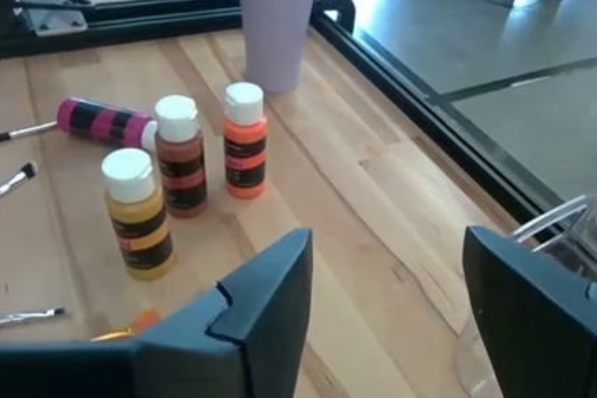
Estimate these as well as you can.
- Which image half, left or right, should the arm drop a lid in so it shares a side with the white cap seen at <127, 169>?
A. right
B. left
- B
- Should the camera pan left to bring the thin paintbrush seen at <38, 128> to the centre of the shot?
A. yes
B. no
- A
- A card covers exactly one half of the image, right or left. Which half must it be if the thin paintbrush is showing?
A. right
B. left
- A
